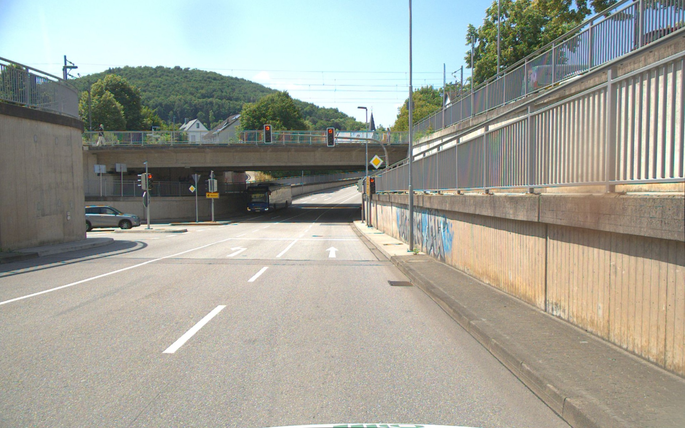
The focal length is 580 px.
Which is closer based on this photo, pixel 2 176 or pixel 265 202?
pixel 2 176

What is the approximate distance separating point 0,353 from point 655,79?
22.6ft

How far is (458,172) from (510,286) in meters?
4.39

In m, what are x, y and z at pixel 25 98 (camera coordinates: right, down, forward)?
(-10.47, -3.47, 18.72)

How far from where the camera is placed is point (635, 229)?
5256 mm

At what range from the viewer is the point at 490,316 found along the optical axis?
7467 mm

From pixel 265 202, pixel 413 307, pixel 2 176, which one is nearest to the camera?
pixel 413 307

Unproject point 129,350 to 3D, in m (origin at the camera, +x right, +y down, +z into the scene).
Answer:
(-2.34, 1.43, 6.17)

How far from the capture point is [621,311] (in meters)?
5.72

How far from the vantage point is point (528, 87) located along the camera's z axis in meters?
19.1

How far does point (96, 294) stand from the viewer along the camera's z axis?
1019cm

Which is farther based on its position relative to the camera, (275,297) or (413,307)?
(275,297)

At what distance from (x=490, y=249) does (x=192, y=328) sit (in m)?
5.57

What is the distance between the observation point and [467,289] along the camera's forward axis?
994 cm

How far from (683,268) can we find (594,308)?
5.49 feet

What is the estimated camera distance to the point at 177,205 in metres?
53.3

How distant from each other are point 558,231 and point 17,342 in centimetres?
653

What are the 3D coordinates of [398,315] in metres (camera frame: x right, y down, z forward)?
(0.73, 1.45, 8.34)

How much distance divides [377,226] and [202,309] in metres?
27.9

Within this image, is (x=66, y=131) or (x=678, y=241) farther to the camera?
(x=66, y=131)

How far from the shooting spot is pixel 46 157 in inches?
783

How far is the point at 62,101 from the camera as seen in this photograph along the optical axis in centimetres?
2152

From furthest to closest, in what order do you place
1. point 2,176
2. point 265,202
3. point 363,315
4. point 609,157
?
point 265,202 > point 2,176 > point 363,315 > point 609,157
